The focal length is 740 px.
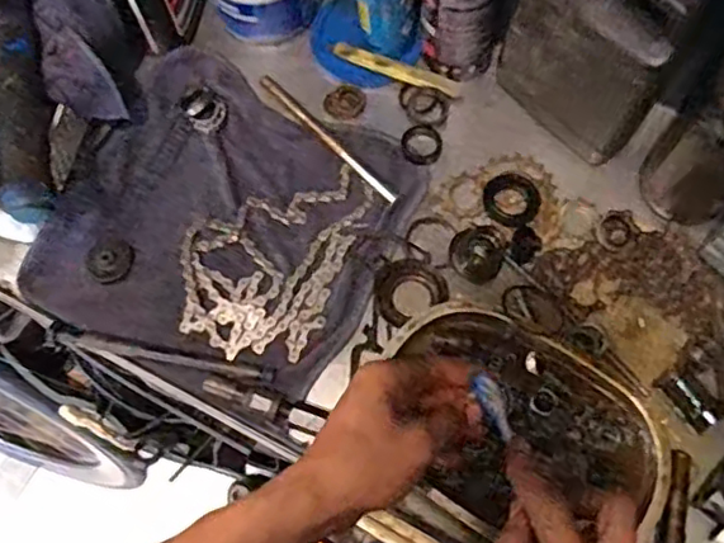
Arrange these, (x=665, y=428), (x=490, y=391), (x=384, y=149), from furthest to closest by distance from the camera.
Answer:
(x=384, y=149) → (x=665, y=428) → (x=490, y=391)

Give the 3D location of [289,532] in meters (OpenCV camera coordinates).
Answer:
(-0.040, 0.145, 0.412)

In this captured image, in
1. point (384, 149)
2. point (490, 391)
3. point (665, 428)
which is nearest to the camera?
point (490, 391)

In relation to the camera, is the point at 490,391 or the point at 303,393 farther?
the point at 303,393

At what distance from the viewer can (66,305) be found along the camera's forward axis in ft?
1.979

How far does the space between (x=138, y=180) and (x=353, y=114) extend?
19.8 cm

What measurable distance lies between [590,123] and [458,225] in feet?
0.437

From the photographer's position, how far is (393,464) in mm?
429

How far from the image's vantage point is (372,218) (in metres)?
0.632

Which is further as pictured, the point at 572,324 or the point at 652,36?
the point at 572,324

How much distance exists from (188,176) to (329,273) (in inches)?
6.13

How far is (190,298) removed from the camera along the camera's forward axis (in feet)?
1.978

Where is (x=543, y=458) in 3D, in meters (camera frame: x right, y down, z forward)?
(0.136, 0.141, 0.559)

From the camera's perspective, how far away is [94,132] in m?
0.657

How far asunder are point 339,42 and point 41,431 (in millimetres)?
858

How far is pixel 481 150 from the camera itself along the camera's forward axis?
0.655 m

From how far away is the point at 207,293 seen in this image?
23.72 inches

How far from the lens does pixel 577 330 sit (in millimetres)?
595

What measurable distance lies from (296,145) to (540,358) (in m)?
0.282

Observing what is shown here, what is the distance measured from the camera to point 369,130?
0.664 m

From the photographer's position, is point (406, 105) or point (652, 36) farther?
point (406, 105)

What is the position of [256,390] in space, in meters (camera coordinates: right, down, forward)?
(-0.080, 0.091, 0.568)
